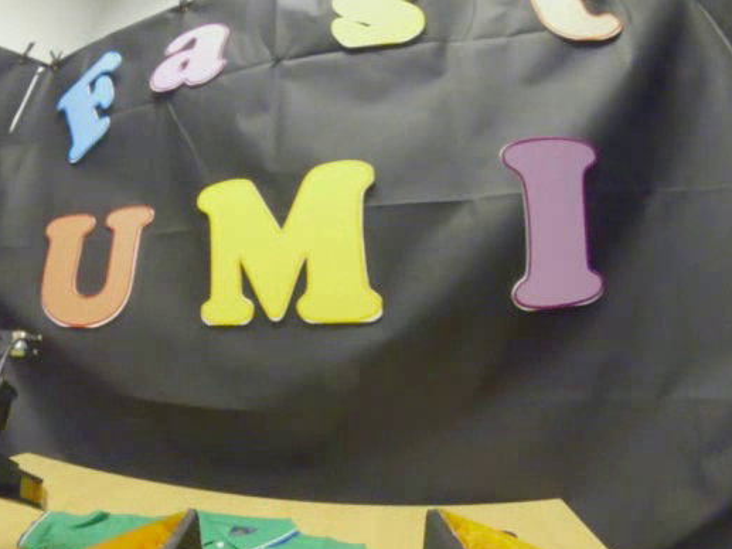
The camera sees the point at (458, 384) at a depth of 70.2 cm.
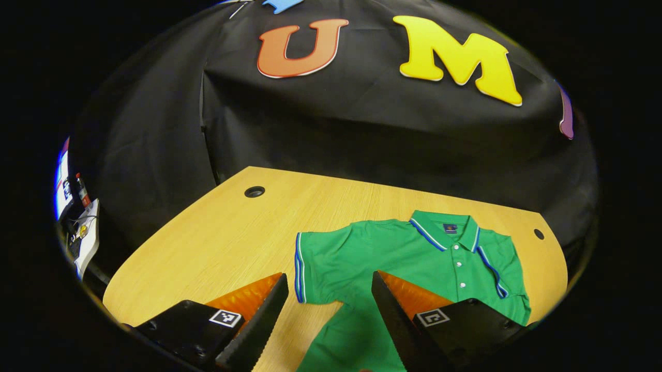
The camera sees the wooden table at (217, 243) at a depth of 25.6 cm.
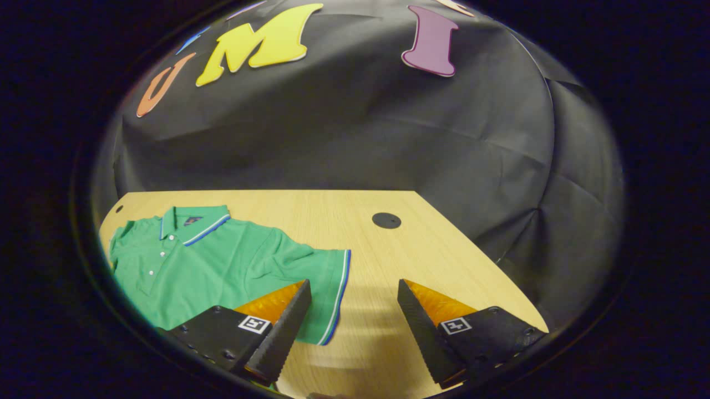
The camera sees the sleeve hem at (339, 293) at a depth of 17.4 cm.
